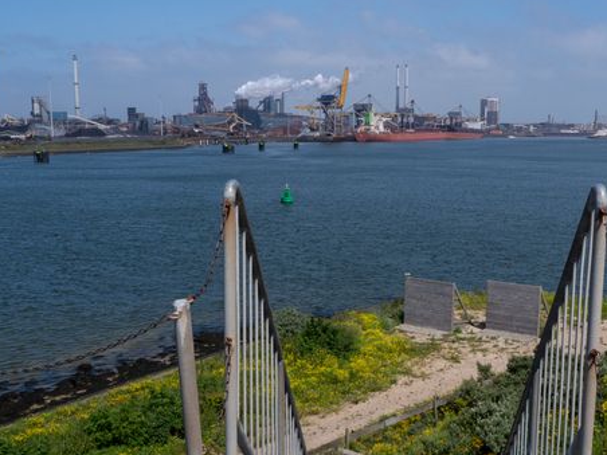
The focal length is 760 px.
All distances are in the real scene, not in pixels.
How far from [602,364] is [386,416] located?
11.9ft

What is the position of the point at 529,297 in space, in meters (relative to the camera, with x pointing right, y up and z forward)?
(5.47, -1.69, 18.09)

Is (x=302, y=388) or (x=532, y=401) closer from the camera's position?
(x=532, y=401)

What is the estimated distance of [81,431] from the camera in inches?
510

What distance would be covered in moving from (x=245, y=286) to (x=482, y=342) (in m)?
14.1

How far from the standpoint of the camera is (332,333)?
17093 mm

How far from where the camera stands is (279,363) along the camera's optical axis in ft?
18.3

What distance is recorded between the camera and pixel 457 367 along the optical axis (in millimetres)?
15655

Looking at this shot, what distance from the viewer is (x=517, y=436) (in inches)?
248

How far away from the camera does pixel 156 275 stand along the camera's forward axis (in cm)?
3244

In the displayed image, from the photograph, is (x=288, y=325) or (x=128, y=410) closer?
(x=128, y=410)

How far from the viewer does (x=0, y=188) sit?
76437mm

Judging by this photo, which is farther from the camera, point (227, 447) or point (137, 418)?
point (137, 418)

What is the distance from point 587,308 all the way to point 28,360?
19.4m

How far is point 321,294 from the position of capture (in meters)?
28.7

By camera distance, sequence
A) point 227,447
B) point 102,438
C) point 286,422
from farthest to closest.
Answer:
point 102,438, point 286,422, point 227,447

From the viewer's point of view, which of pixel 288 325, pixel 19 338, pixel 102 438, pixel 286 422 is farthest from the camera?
pixel 19 338

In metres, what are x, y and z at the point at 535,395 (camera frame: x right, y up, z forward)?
(1.65, -1.20, 5.29)

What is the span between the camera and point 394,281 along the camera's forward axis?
1219 inches

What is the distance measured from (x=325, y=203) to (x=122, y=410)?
4710 cm

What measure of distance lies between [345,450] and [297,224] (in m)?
37.7

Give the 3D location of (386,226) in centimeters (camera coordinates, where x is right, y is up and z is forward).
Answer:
(511, 6, 4680)

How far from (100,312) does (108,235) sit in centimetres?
1791
